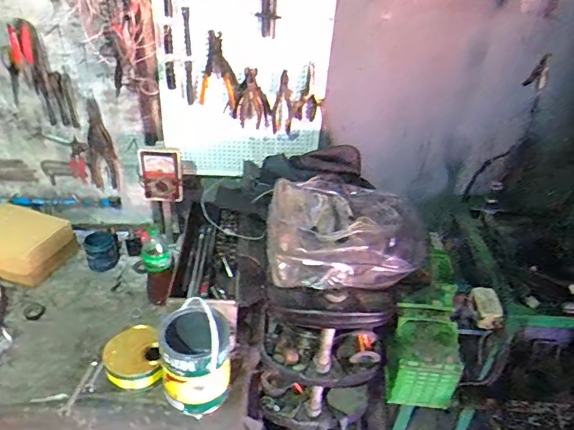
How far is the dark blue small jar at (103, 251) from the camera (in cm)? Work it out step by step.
Endpoints: (101, 230), (101, 272)
True span ≈ 13.9 cm
Span in the image = 272 − 230 = 42 px
Focal length ≈ 460 px
Distance = focal length × true span ÷ span in the image = 460 × 13.9 ÷ 42 = 152.2 cm
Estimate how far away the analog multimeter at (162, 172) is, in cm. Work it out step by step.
Endpoints: (160, 149), (160, 201)
True span ≈ 16.0 cm
Span in the image = 201 − 149 = 52 px
Distance = focal length × true span ÷ span in the image = 460 × 16.0 ÷ 52 = 141.5 cm
